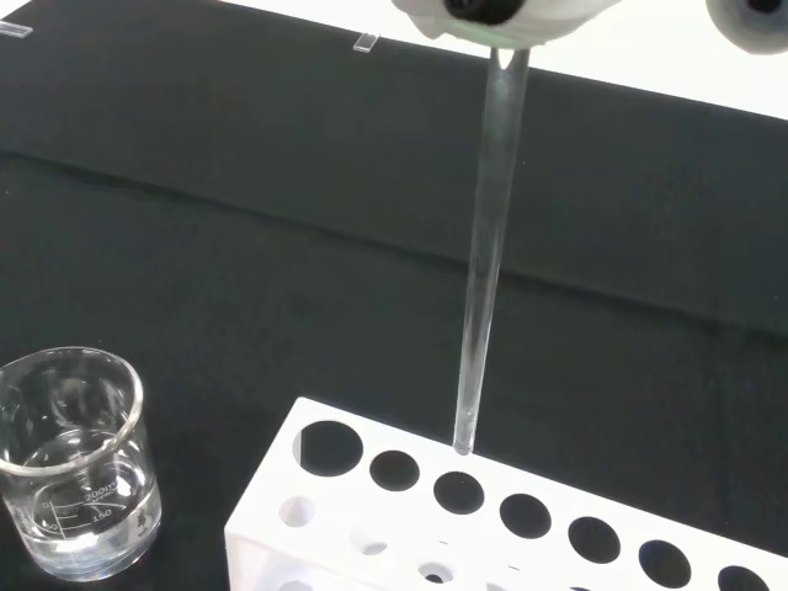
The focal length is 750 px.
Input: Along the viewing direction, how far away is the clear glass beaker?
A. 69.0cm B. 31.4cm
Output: B
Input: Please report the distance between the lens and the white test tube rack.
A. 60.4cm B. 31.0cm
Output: B
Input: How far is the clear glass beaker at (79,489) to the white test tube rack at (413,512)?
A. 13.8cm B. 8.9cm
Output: A
